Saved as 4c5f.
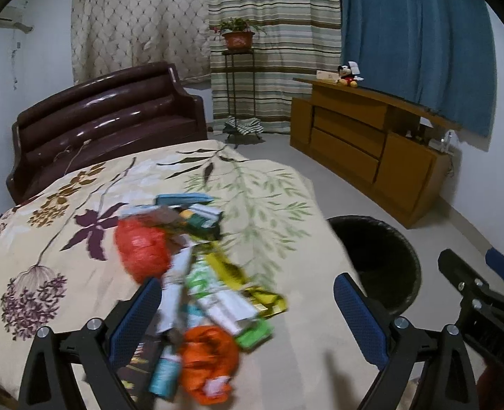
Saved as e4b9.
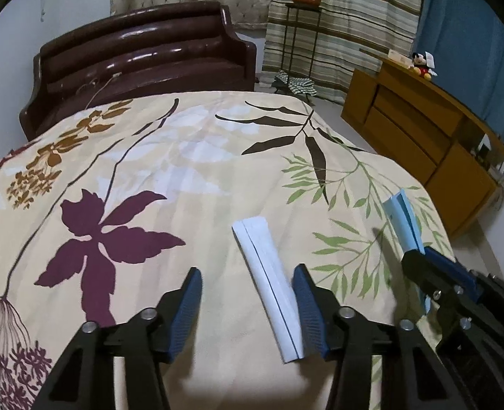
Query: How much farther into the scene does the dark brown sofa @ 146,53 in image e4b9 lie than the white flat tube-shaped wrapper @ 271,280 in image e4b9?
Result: Looks like 1214mm.
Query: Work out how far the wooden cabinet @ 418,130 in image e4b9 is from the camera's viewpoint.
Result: Roughly 928mm from the viewpoint.
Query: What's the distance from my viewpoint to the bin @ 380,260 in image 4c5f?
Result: Approximately 413mm.
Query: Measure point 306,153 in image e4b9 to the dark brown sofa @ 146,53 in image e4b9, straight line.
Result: Looks like 1934mm.
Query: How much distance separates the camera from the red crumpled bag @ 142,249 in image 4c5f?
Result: Estimated at 176mm.
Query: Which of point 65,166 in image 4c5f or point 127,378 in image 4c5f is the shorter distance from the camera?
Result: The closer one is point 127,378 in image 4c5f.
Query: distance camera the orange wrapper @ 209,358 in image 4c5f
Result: It's about 110mm away.
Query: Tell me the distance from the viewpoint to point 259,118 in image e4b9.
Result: Maybe 282mm.
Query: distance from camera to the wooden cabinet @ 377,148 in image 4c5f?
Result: That's 1130mm.
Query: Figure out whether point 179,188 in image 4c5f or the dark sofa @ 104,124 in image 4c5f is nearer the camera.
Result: Point 179,188 in image 4c5f.
